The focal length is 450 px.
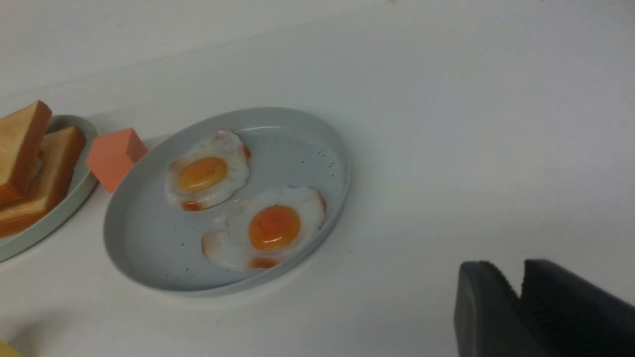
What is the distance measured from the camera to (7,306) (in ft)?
1.05

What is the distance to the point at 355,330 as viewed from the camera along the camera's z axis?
258mm

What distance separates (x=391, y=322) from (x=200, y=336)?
0.12 m

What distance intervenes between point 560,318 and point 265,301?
0.22m

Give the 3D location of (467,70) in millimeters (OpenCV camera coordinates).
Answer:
(129, -107, 415)

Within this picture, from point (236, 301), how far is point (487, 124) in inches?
9.18

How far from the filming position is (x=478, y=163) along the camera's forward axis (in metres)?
0.33

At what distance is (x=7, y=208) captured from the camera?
366 millimetres

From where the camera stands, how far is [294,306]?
277 mm

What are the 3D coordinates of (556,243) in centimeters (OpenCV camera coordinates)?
(13.8, 3.4, 27.2)

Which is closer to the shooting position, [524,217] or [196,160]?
[524,217]

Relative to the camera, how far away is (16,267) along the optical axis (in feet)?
1.14

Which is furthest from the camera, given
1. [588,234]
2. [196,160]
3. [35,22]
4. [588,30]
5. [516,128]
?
[35,22]

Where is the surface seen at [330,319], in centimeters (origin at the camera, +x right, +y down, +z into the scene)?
(0.2, 7.8, 26.6)

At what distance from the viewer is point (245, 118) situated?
0.41 m

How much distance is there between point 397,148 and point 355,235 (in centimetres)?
9.1

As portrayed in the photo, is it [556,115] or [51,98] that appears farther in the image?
[51,98]

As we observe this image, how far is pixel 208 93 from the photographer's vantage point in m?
0.48

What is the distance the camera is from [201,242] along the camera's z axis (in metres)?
0.32

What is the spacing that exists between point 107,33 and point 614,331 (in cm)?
58.6

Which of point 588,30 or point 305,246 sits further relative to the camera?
point 588,30

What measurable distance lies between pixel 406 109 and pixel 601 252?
7.46 inches

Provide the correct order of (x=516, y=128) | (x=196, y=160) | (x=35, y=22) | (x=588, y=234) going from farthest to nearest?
1. (x=35, y=22)
2. (x=196, y=160)
3. (x=516, y=128)
4. (x=588, y=234)
